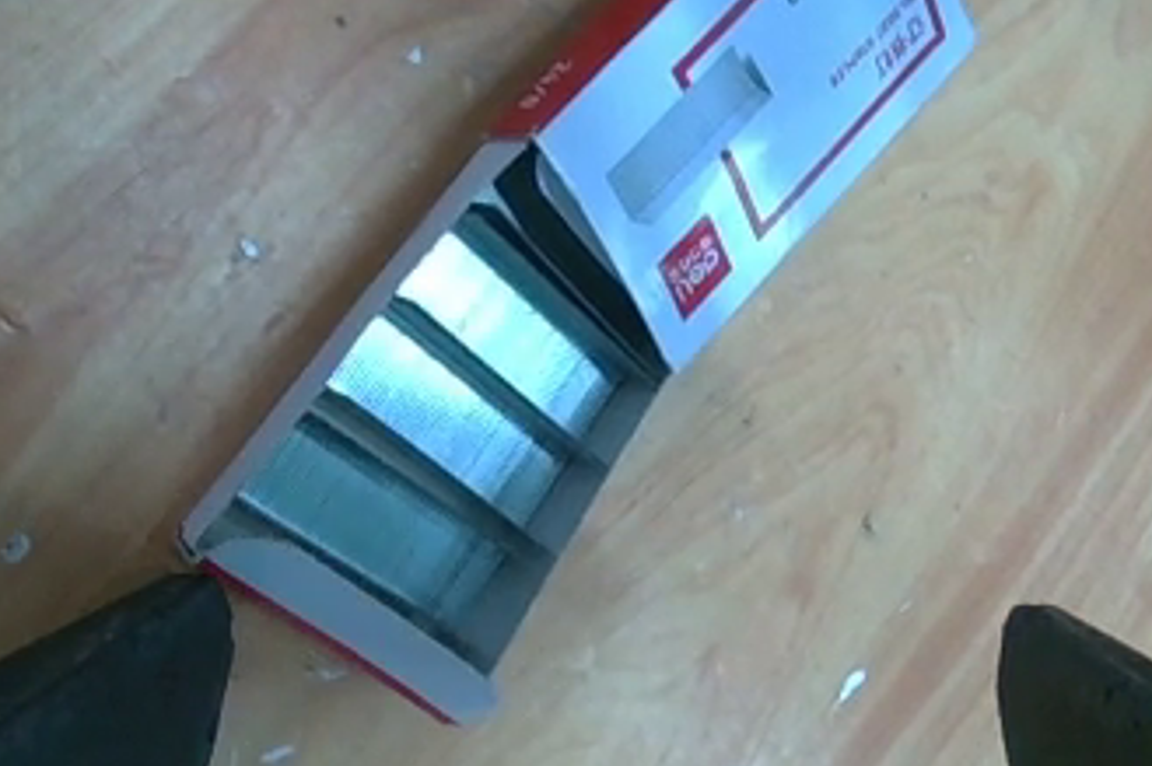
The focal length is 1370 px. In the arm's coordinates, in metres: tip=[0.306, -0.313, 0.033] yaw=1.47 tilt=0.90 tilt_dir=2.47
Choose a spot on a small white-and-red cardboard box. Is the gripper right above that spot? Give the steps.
Small white-and-red cardboard box: pixel (421, 473)
Going straight down, the gripper lands at: (499, 577)
Error right in the image ≈ -0.009 m
Error up in the image ≈ 0.014 m
Image right, in the arm's axes = (cos(yaw), sin(yaw)) = (cos(1.47), sin(1.47)) = (0.101, 0.995)
Image up, in the arm's axes = (-sin(yaw), cos(yaw)) = (-0.995, 0.101)
Move = error right × image right + error up × image up = -0.009 × (0.101, 0.995) + 0.014 × (-0.995, 0.101) = (-0.015, -0.008) m
Target = tip + move = (0.306, -0.313) + (-0.015, -0.008) = (0.291, -0.321) m
Length of the move = √((-0.015)² + (-0.008)²) = 0.017 m
Lined up (within 0.02 m)? 0.017 < 0.02, so yes
